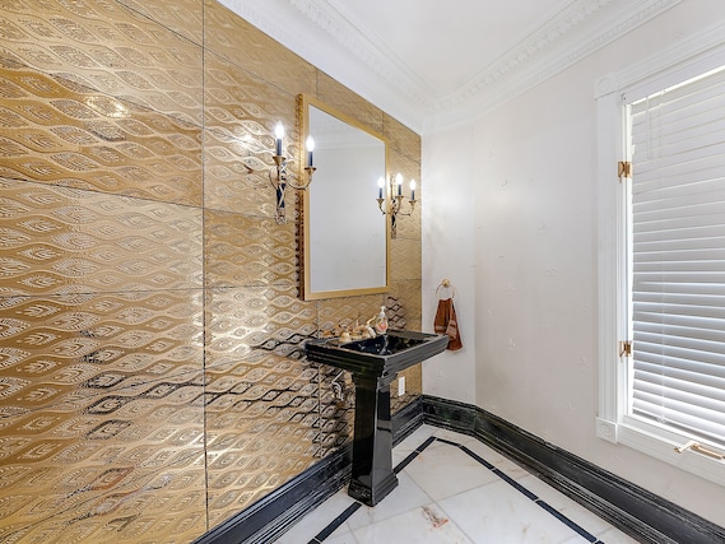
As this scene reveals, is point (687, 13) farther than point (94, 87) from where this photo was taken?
Yes

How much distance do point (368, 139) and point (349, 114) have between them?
0.71ft

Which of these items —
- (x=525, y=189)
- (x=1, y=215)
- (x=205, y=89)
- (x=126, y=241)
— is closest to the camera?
(x=1, y=215)

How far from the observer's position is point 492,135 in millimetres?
2543

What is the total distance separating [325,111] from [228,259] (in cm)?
111

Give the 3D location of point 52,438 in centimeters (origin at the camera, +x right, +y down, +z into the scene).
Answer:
(-103, 56, 114)

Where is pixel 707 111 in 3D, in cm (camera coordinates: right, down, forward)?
(154, -72, 140)

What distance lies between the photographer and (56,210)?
45.2 inches

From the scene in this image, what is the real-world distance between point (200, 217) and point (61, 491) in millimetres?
1083

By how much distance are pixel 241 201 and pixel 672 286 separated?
2135 mm

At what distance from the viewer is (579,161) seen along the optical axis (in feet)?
6.33

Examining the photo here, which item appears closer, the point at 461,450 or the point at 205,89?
the point at 205,89

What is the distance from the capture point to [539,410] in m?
2.17

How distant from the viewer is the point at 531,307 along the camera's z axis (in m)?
2.23

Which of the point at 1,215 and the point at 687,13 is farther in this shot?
the point at 687,13

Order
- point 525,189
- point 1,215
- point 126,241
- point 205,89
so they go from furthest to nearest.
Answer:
1. point 525,189
2. point 205,89
3. point 126,241
4. point 1,215

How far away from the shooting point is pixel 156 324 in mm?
1361

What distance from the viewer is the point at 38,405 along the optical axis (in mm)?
1115

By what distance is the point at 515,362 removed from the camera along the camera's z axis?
236cm

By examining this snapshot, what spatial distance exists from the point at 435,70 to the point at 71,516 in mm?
3086

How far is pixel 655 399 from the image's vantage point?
159 centimetres

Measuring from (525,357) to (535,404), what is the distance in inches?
12.3

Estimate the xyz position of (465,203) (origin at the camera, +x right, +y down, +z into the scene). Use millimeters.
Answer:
(882, -584, 2764)
